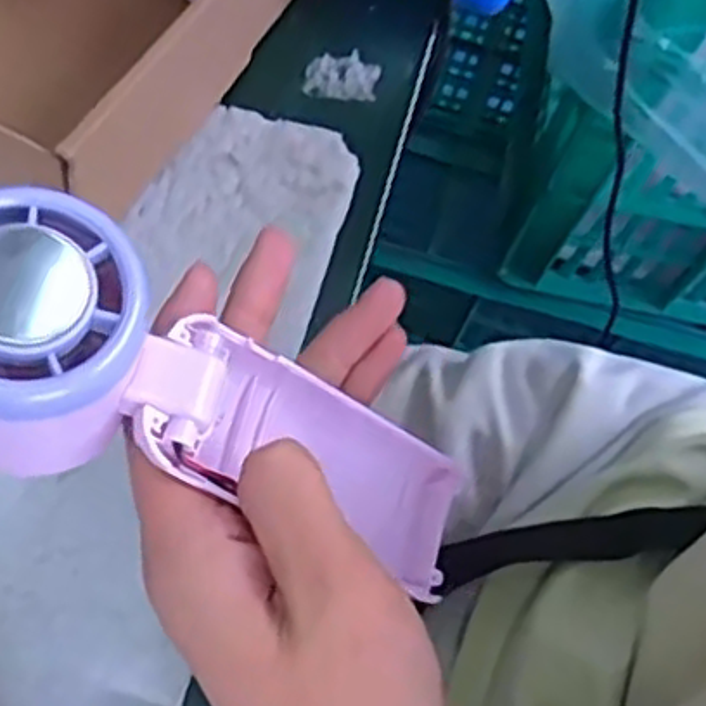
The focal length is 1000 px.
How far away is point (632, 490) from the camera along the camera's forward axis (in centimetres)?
46.2

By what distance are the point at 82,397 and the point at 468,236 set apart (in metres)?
0.632

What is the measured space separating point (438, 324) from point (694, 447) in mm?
412

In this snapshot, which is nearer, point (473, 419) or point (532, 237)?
point (473, 419)

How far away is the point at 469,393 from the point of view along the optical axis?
0.510 meters

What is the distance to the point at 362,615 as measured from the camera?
0.746ft

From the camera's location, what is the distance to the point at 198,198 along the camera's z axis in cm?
40.9

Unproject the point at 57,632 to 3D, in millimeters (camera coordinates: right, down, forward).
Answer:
(-104, 99, 334)

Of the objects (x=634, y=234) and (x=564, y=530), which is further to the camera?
(x=634, y=234)

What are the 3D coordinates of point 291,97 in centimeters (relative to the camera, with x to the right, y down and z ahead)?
(-2.8, -10.9, 44.0)

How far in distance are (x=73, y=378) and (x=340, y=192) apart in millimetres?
225

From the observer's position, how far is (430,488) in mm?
298

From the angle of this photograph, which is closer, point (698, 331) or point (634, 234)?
point (634, 234)

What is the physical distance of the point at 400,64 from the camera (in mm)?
455

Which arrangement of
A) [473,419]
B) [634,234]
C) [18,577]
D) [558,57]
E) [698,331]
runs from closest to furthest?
[18,577], [473,419], [558,57], [634,234], [698,331]

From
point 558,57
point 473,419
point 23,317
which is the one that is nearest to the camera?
point 23,317

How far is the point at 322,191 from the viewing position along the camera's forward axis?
0.417 m

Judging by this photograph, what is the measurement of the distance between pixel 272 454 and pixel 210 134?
0.734 ft

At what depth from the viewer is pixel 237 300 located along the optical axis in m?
0.273

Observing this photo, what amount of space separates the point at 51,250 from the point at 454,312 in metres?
0.660

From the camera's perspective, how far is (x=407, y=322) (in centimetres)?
86.5

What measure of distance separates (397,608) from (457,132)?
0.680 metres

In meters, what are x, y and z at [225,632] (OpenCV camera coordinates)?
(-0.030, 0.065, 0.227)
